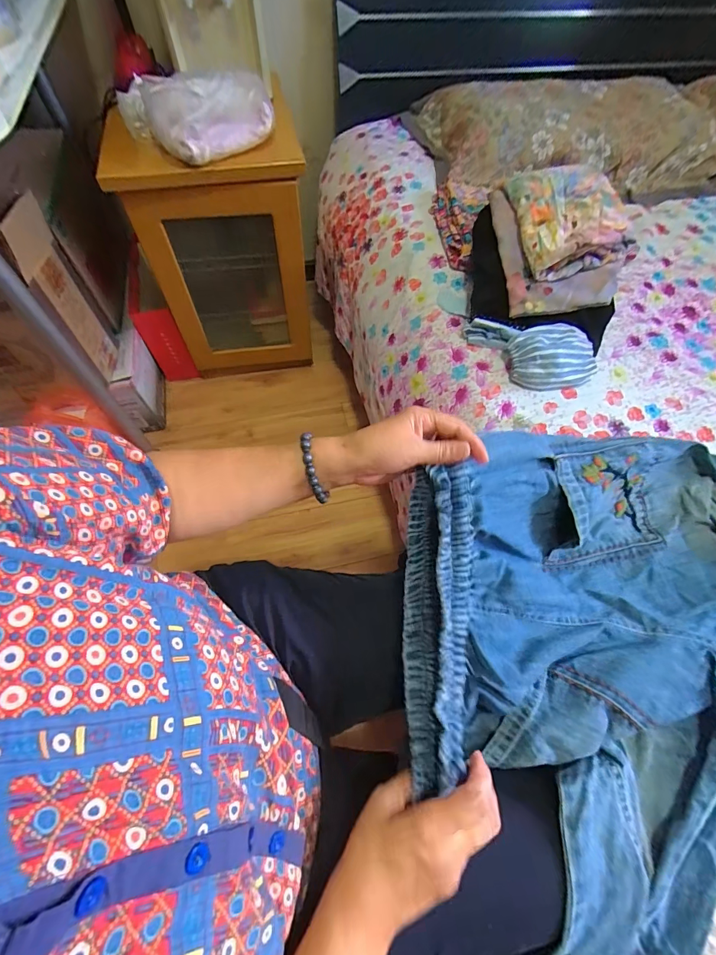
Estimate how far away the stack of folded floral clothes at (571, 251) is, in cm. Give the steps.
Opposite edges: (547, 168), (574, 311)
Actual span ≈ 22.8 cm
Apparent span = sqrt((574 - 547)^2 + (311 - 168)^2) = 146 px
Focal length ≈ 390 px
Distance from the camera = focal length * actual span / apparent span = 390 * 22.8 / 146 = 60.9 cm
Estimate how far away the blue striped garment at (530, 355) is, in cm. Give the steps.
Opposite edges: (467, 341), (593, 349)
Actual span ≈ 19.5 cm
Apparent span = sqrt((593 - 467)^2 + (349 - 341)^2) = 126 px
Distance from the camera = focal length * actual span / apparent span = 390 * 19.5 / 126 = 60.4 cm
